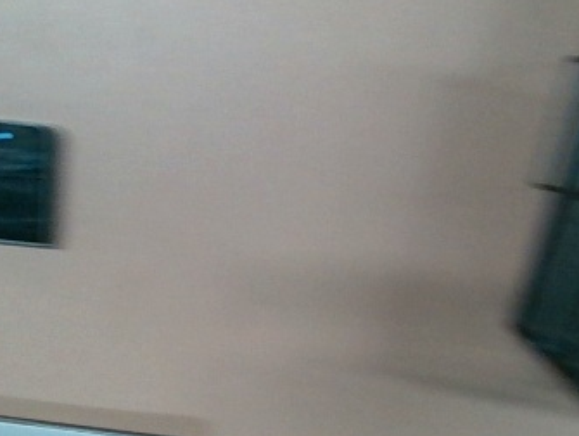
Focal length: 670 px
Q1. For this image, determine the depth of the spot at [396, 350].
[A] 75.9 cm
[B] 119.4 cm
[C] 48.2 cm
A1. C

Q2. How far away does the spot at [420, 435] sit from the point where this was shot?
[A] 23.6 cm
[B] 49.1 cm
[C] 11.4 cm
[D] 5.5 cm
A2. B

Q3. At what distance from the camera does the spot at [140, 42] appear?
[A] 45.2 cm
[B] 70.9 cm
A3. A

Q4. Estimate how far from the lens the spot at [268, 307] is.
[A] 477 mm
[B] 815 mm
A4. A

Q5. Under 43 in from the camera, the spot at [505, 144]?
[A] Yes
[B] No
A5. A

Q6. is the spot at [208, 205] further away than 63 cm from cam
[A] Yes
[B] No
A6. B

